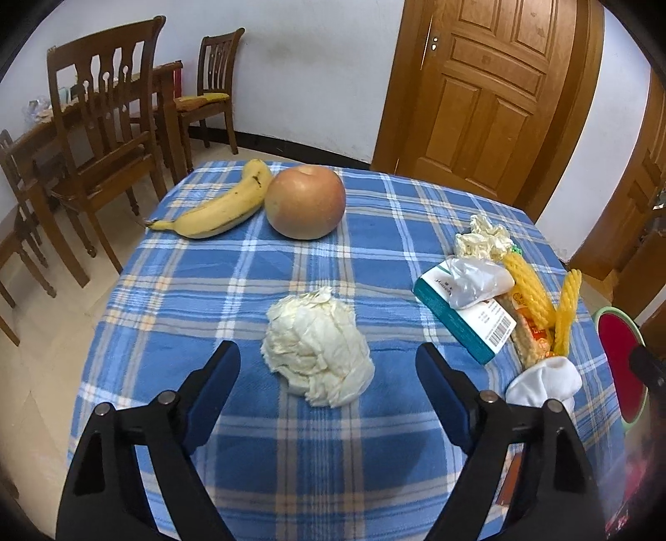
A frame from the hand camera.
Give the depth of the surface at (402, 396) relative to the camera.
Maybe 14.8 centimeters.
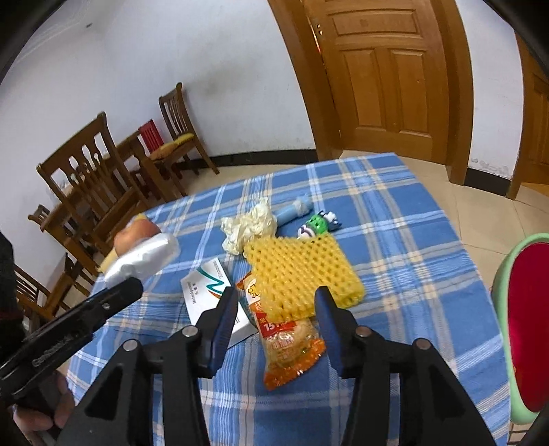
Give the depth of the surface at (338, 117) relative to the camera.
Maybe 123.8 centimeters.
